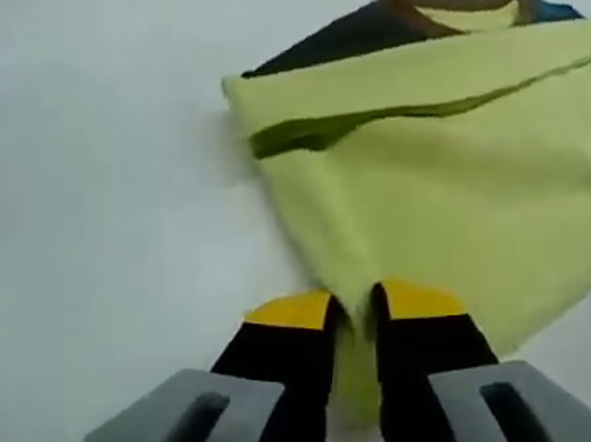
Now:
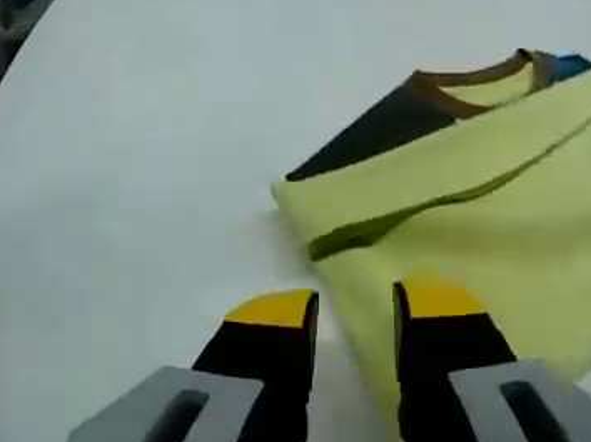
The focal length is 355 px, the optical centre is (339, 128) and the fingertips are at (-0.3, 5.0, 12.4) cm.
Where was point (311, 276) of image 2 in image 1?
[255, 177]
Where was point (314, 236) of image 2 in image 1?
[258, 128]
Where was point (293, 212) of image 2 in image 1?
[241, 106]
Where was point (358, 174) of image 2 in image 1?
[315, 75]
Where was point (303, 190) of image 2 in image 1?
[254, 86]
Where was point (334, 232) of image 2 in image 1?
[280, 126]
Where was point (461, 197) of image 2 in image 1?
[422, 112]
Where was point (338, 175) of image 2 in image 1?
[294, 75]
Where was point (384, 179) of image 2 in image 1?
[343, 82]
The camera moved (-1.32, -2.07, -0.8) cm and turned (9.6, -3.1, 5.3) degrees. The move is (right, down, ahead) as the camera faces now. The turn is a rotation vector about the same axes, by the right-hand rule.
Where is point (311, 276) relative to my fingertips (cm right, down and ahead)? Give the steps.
In image 1: (255, 177)
Lens distortion: small
Without the rotation = (255, 177) rotated by (-9.6, 3.1, -5.3) degrees = (280, 246)
Parallax in x = 280 - 311 = -31 px
Pixels from centre = 280 - 339 = -59 px
Depth = (focal length * move right - pixels from centre * move ahead) / parallax = (355 * (-1.32) - (-59) * (-0.8)) / (-31) = (-468.6 - 47.2) / (-31) = -515.8 / (-31) = 16.6 cm
Right of the camera: about -1.4 cm
Down from the camera: about 7.4 cm
From the fingertips = (right, down, depth) - fingertips = (-1.4, 7.4, 16.6) - (-0.3, 5.0, 12.4) = (-1.1, 2.4, 4.2) cm
Is that point where the fingertips would close? no
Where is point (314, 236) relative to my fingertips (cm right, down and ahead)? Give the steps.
In image 1: (258, 128)
Lens distortion: too large to triangulate
Estimated depth: about 16.8 cm
Right of the camera: about -1.2 cm
Down from the camera: about 5.3 cm
From the fingertips = (right, down, depth) - fingertips = (-1.2, 5.3, 16.8) - (-0.3, 5.0, 12.4) = (-0.9, 0.3, 4.4) cm
Is that point where the fingertips would close? no
